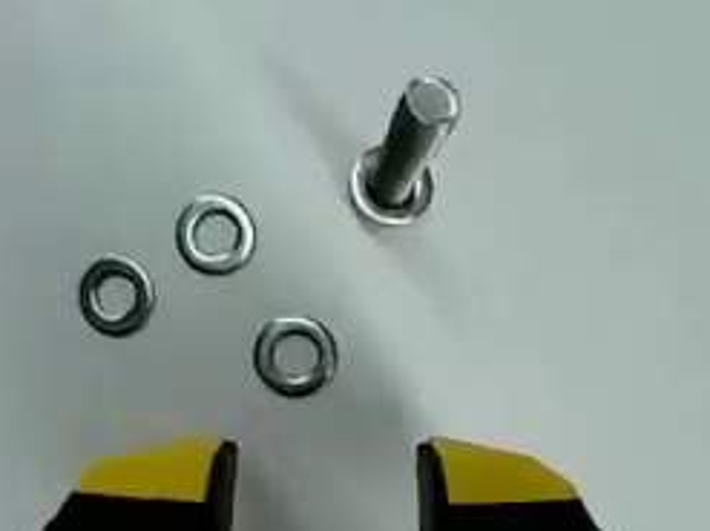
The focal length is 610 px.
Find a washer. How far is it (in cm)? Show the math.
Position in the image: (294, 383)
Endpoints: (254, 357), (337, 357)
Span in pixels = 337 - 254 = 83 px
Physical span ≈ 2.0 cm
Depth = focal length · physical span / span in pixels = 610 · 2.0 / 83 = 14.7 cm
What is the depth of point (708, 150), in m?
0.15
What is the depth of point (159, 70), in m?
0.16
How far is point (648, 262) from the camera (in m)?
0.14
